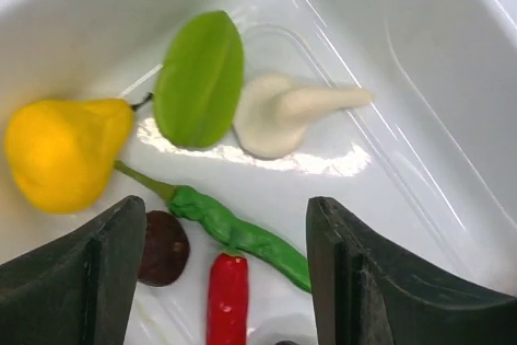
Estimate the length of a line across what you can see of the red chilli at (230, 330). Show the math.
Physical span ~ 2.7 cm
Opposite edges: (207, 330), (246, 331)
Span in the image = sqrt((246 - 207)**2 + (331 - 330)**2) = 39 px
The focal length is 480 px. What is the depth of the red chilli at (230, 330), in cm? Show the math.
Depth = focal length * physical span / span in the image = 480 * 2.7 / 39 = 33.2 cm
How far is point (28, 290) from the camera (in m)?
0.073
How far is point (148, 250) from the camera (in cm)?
30.6
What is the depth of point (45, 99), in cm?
30.5
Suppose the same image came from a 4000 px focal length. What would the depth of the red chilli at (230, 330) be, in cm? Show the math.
Depth = focal length * physical span / span in the image = 4000 * 2.7 / 39 = 276.9 cm
